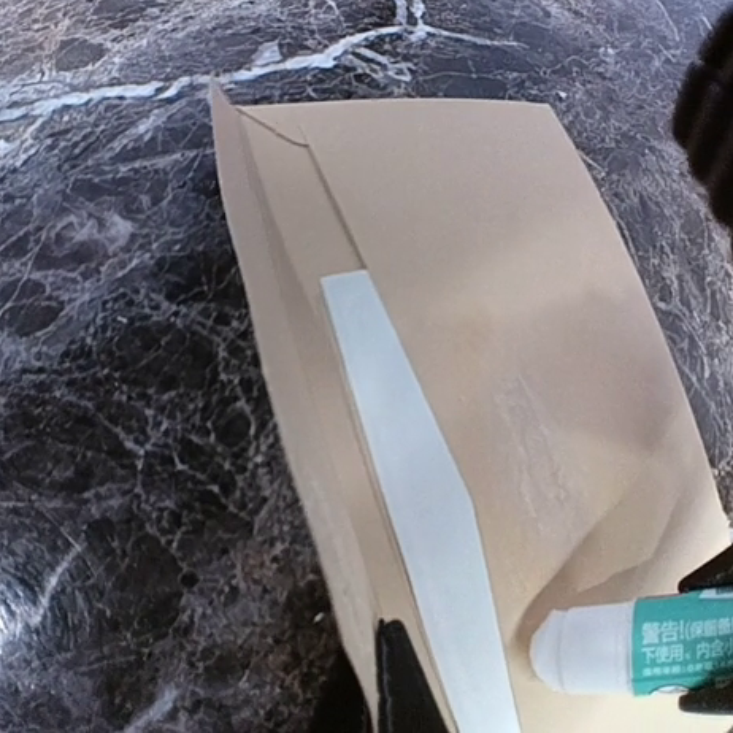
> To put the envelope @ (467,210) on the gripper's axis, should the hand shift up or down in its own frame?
up
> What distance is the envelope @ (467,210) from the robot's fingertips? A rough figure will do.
0.11 meters
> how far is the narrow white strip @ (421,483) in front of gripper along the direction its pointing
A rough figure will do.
0.03 meters
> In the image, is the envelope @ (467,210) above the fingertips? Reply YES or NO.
YES
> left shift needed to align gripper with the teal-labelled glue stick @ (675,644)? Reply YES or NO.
NO
